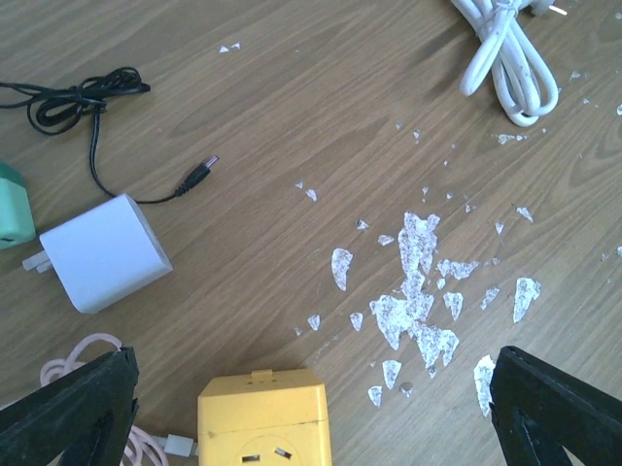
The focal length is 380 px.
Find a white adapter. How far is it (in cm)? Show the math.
Pixel: (104, 252)
Endpoints: (72, 219), (116, 300)
Size in pixels = √((116 - 72)² + (300 - 219)²) = 92 px
Physical size ≈ 5.1 cm
Depth = focal length × physical size / size in pixels = 380 × 5.1 / 92 = 21.1 cm
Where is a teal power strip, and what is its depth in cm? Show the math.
Pixel: (16, 216)
Endpoints: (17, 172), (17, 244)
Size in pixels = 244 - 172 = 72 px
Physical size ≈ 4.4 cm
Depth = focal length × physical size / size in pixels = 380 × 4.4 / 72 = 23.2 cm
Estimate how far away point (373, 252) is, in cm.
25.4
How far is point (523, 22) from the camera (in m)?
0.311
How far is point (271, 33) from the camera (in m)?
0.280
